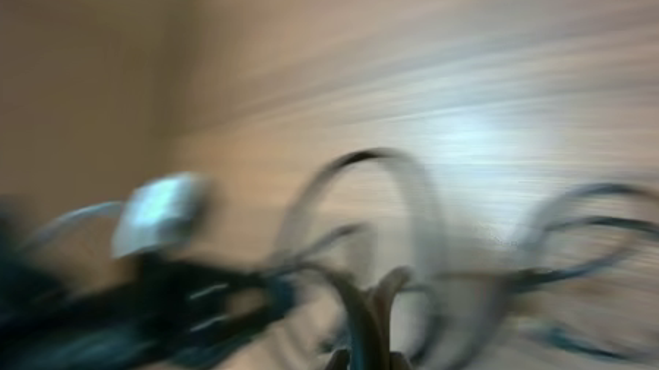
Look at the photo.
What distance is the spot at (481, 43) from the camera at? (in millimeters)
Maybe 401 millimeters.

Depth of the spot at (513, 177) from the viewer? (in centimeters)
Close to 36.0 centimeters.

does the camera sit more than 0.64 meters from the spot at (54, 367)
No

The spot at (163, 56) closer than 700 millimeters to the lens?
No

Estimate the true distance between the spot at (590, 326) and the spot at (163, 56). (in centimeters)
About 89.3 centimeters, straight-line.

